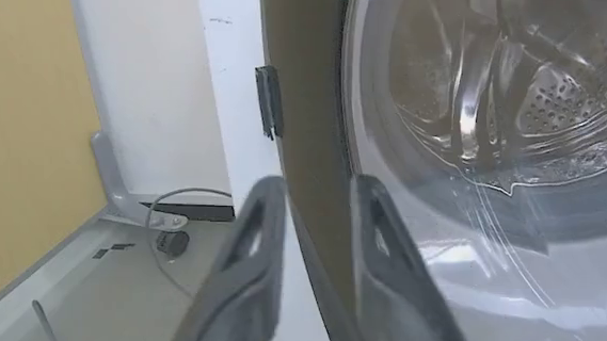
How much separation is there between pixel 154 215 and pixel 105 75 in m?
0.321

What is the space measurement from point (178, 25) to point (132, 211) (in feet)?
1.415

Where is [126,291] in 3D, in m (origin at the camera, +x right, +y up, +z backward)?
(-0.344, -0.235, -1.027)

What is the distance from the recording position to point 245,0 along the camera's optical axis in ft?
1.408

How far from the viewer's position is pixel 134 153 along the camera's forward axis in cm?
118.2

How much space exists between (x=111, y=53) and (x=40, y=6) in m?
0.160

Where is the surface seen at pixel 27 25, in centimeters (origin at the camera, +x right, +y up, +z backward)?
(-49.6, 26.2, -94.1)

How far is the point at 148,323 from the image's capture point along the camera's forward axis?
929 mm

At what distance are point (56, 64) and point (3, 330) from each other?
1.636 ft

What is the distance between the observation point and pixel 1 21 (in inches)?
34.97

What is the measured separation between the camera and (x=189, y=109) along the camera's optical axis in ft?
3.619

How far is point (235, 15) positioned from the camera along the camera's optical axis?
0.437 metres

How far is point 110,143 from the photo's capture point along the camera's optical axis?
1162 millimetres

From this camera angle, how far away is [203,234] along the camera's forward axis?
1155 millimetres

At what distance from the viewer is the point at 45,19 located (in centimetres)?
97.6

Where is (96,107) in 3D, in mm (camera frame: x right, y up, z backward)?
(-441, 135, -1122)
